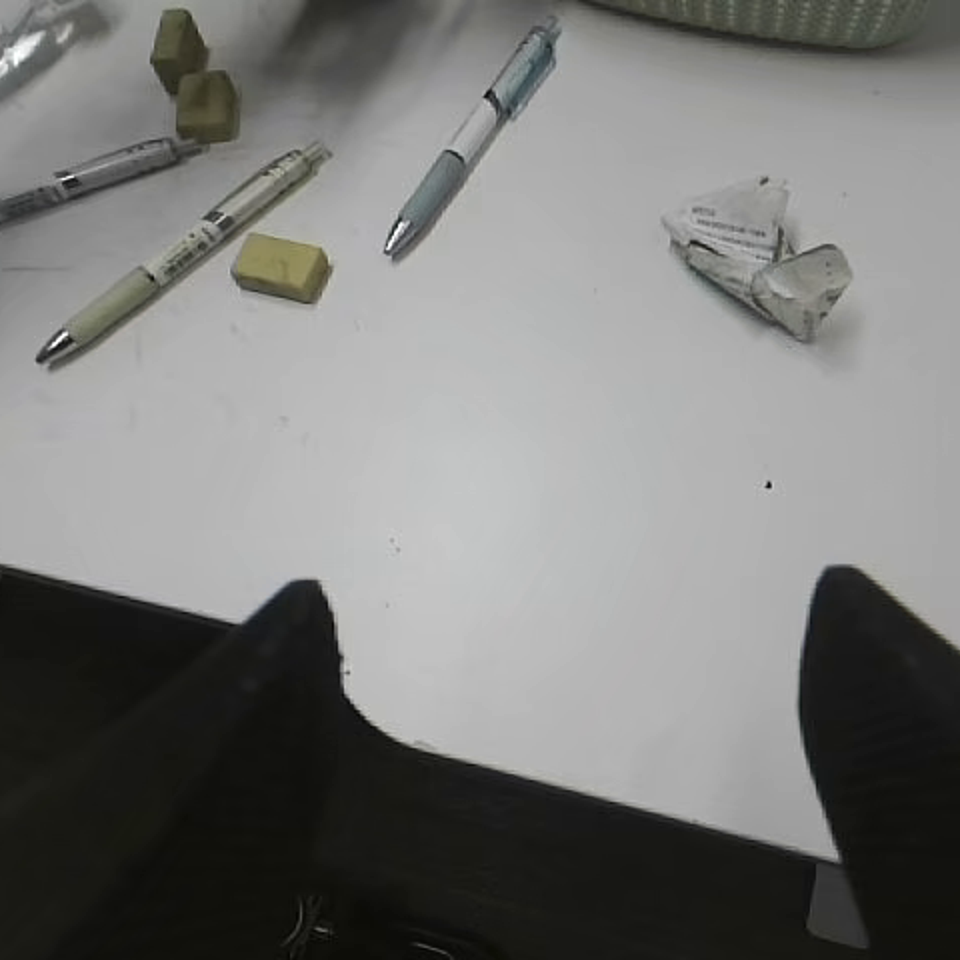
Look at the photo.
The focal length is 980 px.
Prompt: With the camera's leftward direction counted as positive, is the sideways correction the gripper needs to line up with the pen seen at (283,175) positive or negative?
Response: positive

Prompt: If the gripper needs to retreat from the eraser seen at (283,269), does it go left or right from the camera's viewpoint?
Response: right

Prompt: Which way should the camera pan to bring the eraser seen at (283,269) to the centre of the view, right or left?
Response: left

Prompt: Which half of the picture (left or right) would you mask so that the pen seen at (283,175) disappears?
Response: left

